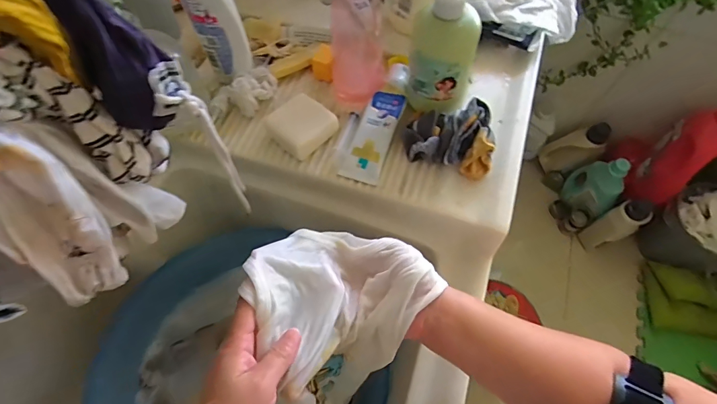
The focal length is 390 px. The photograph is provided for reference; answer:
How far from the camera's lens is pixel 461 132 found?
1.371 ft

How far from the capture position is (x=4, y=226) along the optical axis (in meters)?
0.224

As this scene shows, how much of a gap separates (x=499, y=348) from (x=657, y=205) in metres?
1.368

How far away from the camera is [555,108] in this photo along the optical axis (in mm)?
1377

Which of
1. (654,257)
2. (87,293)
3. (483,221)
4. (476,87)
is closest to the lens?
(87,293)

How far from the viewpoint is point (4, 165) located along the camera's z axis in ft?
0.691

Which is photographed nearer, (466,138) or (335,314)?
(335,314)

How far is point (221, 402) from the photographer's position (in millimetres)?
275

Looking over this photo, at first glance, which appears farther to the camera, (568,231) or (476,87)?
(568,231)

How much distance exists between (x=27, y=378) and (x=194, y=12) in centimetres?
50.8

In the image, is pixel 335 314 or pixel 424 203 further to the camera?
pixel 424 203

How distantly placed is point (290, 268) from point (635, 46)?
1.248 metres

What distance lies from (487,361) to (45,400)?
0.574 metres

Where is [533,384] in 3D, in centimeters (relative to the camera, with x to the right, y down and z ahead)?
(13.4, 14.0, 29.5)

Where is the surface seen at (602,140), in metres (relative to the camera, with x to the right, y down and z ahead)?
(0.902, -0.227, 1.422)

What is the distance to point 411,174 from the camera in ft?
1.468

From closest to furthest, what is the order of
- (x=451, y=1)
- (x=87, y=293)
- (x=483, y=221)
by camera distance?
(x=87, y=293) → (x=451, y=1) → (x=483, y=221)

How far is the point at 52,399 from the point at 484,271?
0.593m

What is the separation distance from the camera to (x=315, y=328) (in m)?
0.329

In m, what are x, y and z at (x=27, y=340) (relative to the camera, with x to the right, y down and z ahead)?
(-0.440, 0.183, 0.511)

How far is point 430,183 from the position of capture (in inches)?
17.42

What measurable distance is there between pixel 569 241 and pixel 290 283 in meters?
1.417

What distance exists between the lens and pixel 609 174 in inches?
51.85
